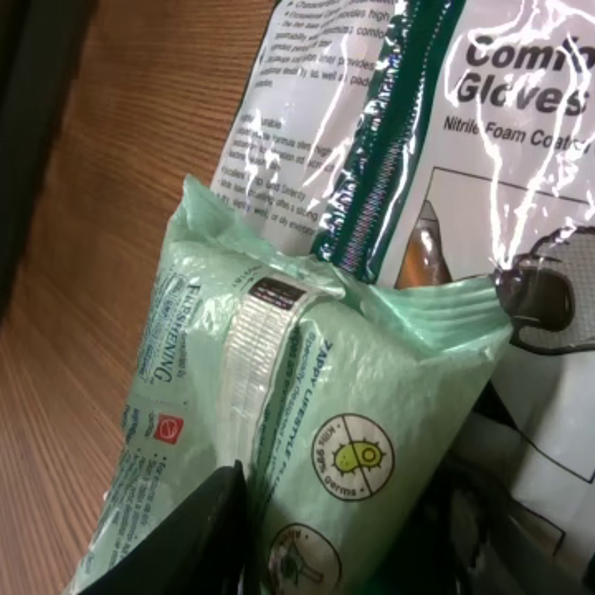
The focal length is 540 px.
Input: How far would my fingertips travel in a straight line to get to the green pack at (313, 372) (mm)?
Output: around 27 mm
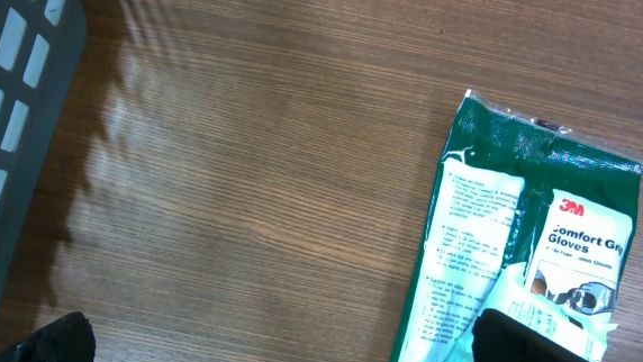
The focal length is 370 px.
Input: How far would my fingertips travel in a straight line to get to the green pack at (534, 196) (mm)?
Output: around 215 mm
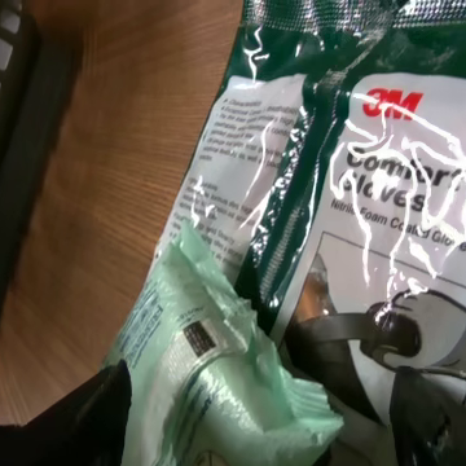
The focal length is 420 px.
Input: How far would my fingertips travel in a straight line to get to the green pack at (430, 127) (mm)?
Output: around 73 mm
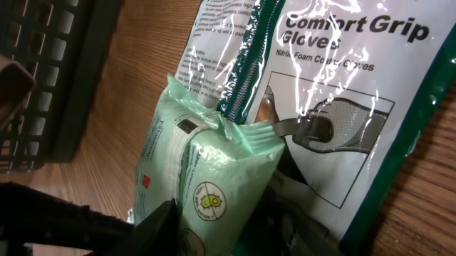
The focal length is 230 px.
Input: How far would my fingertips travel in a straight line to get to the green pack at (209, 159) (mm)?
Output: around 28 mm
